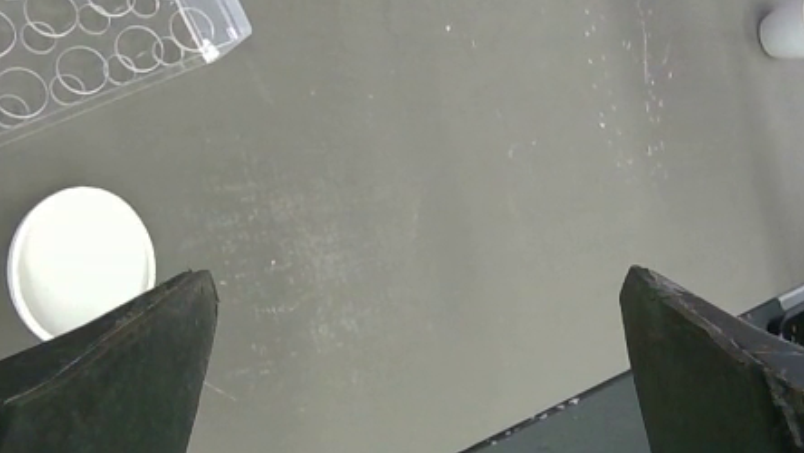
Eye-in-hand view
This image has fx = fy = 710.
1. If the arm picks up objects in order from the right of the image to the left, which does it grab first, the small white cup @ (803, 31) or the white round cup @ (82, 258)?
(a) the white round cup
(b) the small white cup
(b) the small white cup
2. On a slide of this picture viewed from its reverse side, which way from the small white cup @ (803, 31) is the white round cup @ (82, 258), left or right?
(a) right
(b) left
(a) right
3. In pixel coordinates with the origin at the top-left and y increasing downward, which has the larger y value: the small white cup @ (803, 31) or the white round cup @ (82, 258)?
(a) the white round cup
(b) the small white cup
(a) the white round cup
